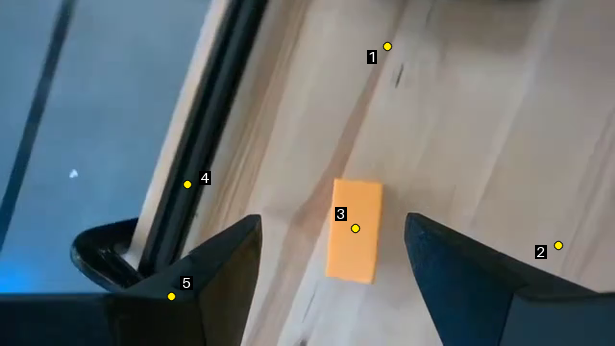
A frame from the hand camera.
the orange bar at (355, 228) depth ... 7.3 inches.
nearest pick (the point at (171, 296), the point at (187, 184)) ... The point at (171, 296).
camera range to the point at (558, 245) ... 7.3 inches.
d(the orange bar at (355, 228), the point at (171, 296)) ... 5.5 inches.
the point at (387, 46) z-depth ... 8.2 inches.
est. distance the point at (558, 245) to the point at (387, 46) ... 6.4 inches.
